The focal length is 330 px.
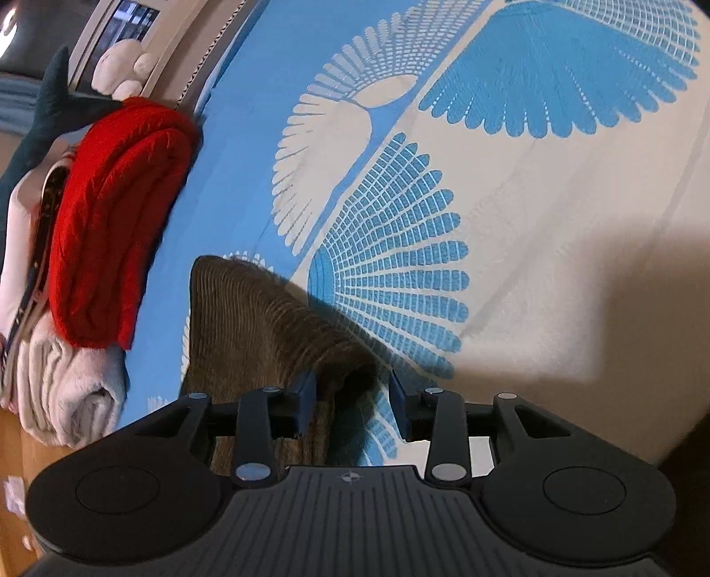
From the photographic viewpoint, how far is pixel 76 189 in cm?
42.8

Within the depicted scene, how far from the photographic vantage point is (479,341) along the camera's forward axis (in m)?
0.153

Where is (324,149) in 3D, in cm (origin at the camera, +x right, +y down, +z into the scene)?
(-2.3, -12.5, 25.8)

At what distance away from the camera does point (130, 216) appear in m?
0.519

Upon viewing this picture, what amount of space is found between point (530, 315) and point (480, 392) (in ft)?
0.144

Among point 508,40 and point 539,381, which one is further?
point 508,40

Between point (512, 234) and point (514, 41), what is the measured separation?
138mm

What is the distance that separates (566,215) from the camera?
12.8cm

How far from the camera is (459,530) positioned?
1.63 inches

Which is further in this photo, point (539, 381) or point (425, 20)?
point (425, 20)

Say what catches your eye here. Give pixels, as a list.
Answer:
- pants [266, 328]

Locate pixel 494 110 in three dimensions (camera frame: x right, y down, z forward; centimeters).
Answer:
(8.3, -11.0, 15.8)

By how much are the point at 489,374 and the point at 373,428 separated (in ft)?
0.258

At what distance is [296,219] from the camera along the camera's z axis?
270mm

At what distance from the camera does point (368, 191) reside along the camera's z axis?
217mm

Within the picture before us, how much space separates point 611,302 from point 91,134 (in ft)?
2.812

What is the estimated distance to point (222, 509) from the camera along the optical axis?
4.6cm

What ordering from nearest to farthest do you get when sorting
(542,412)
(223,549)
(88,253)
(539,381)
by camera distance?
(223,549) < (542,412) < (539,381) < (88,253)
